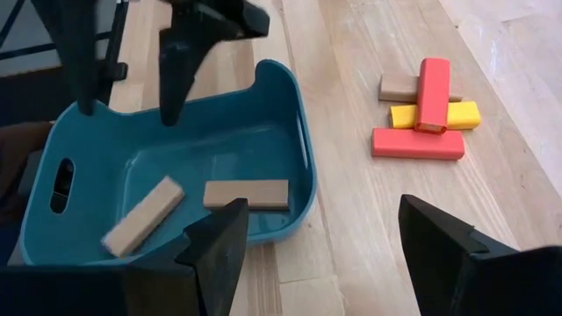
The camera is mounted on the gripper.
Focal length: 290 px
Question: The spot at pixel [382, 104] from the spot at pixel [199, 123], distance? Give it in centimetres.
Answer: 18.3

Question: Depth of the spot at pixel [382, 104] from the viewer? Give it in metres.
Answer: 0.287

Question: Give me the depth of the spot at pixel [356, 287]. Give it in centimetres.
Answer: 21.8

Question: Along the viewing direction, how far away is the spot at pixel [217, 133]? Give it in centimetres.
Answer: 29.1

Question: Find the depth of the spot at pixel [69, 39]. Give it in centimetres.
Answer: 13.9

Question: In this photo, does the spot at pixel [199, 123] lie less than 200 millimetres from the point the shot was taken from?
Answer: No

